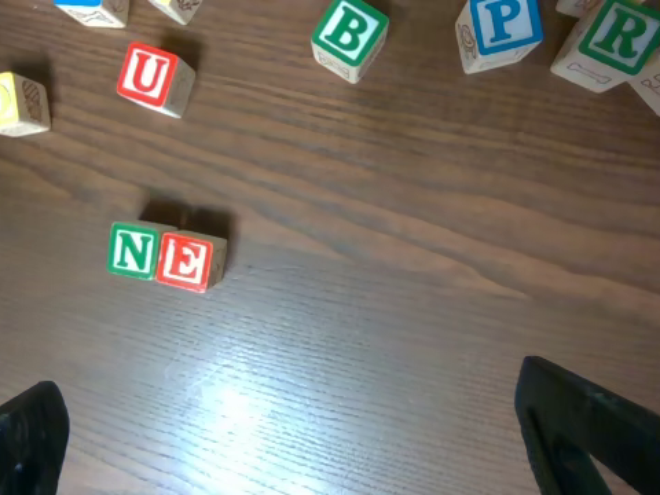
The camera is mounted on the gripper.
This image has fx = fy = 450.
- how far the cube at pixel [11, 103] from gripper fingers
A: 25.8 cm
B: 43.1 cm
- A
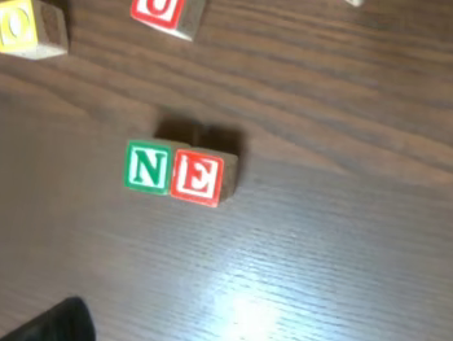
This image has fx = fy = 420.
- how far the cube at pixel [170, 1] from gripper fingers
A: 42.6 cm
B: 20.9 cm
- B
